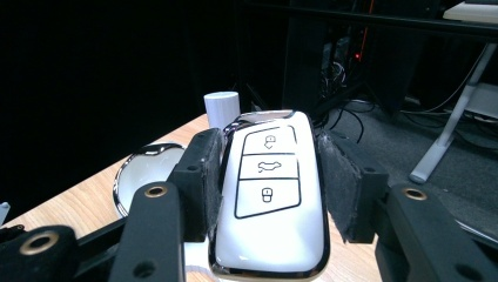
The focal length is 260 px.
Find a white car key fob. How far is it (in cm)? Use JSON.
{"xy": [270, 242], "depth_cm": 8.2}
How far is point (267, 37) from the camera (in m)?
1.327
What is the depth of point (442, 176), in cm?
122.0
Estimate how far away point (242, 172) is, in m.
0.099
